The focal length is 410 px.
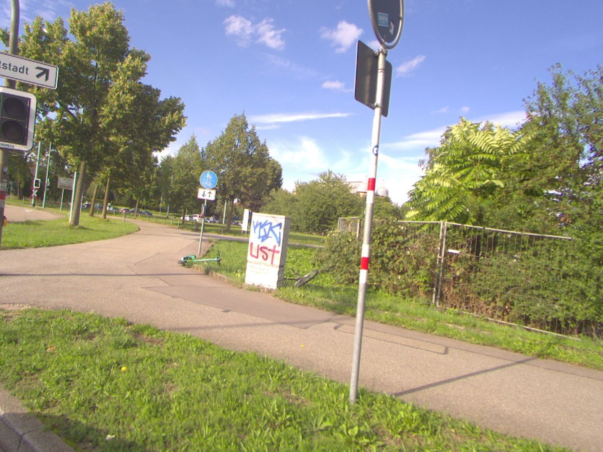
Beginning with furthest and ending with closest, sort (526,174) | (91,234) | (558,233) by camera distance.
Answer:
(91,234), (526,174), (558,233)

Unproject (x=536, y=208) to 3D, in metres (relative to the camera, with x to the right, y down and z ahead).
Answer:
(4.99, -0.35, 9.12)

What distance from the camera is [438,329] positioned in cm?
673

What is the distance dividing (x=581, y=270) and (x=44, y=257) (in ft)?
37.0

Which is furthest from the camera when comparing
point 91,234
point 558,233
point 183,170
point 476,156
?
point 183,170

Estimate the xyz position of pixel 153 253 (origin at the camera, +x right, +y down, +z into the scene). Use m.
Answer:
(-4.76, 0.85, 12.72)

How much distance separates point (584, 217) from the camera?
8153mm

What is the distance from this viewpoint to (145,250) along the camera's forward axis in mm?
13243

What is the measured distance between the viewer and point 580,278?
790 cm

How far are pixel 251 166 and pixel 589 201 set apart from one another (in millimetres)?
22906

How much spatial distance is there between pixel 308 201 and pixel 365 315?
2128 inches

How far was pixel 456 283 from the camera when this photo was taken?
30.4 ft

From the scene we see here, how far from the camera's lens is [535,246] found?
892 centimetres

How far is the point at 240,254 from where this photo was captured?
1511 centimetres

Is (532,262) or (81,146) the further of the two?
(81,146)

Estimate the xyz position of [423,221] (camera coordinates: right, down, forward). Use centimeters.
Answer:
(321, -11, 1109)

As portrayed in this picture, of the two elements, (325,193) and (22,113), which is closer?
(22,113)

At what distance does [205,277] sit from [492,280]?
20.5 ft

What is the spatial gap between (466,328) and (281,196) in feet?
220

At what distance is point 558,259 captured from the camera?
809 centimetres

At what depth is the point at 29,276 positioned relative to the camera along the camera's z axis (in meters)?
7.02

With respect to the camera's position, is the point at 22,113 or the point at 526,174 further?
the point at 526,174

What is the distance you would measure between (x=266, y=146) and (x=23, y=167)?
48635 mm
